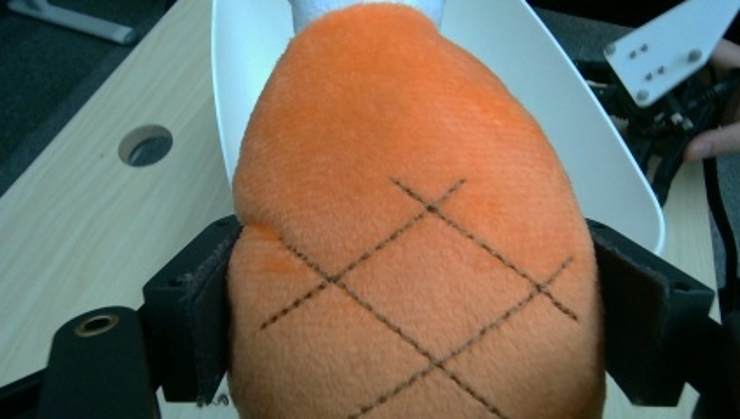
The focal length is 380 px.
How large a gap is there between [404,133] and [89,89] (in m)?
1.54

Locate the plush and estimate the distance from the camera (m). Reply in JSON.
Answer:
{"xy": [411, 236], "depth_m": 0.063}

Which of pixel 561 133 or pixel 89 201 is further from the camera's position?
pixel 89 201

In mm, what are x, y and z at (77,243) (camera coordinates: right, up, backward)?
(-239, -28, -307)

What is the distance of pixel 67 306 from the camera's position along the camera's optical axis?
28.5 cm

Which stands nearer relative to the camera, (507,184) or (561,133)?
(507,184)

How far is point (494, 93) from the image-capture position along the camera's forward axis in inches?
2.83

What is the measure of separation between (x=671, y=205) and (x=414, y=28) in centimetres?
37.9

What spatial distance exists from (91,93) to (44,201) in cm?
116.0

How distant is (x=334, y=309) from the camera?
2.42 inches

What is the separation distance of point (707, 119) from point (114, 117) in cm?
49.9

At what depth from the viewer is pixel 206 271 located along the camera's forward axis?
0.07m

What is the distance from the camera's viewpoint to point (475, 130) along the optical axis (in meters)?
0.07

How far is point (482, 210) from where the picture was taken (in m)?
0.06

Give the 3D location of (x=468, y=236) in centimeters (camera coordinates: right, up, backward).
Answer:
(1.6, -0.4, -6.3)

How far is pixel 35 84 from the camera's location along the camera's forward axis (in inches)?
48.57

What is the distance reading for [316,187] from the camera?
2.61 inches

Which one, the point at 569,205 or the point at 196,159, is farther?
the point at 196,159
